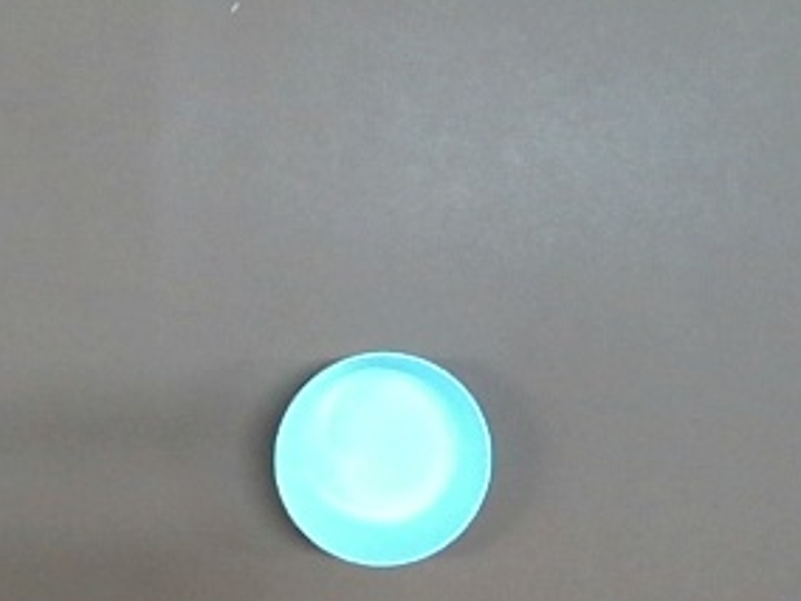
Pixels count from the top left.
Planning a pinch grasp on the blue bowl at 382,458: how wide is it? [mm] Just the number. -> 123
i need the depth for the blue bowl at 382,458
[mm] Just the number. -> 631
